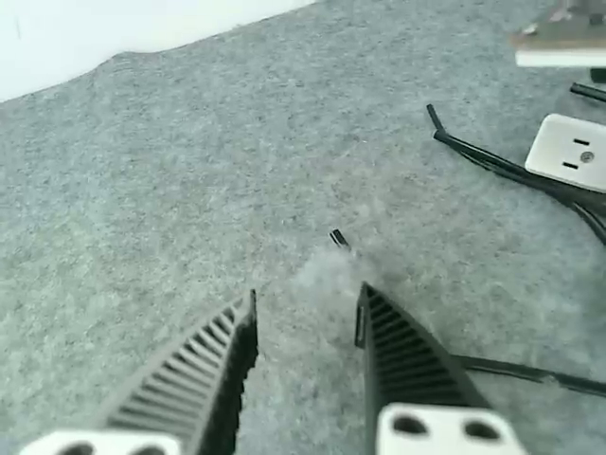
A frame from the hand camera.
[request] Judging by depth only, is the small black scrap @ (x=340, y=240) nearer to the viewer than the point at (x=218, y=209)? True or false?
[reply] true
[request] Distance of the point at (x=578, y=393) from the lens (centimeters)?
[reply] Around 16.7 cm.
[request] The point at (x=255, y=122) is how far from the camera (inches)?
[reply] The camera is 11.6 in from the point at (x=255, y=122).
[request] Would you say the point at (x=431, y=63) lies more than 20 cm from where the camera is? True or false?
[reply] true
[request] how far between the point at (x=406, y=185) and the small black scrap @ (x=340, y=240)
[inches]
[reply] About 2.2 in.
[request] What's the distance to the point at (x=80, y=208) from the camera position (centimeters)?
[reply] Maybe 28.7 cm.
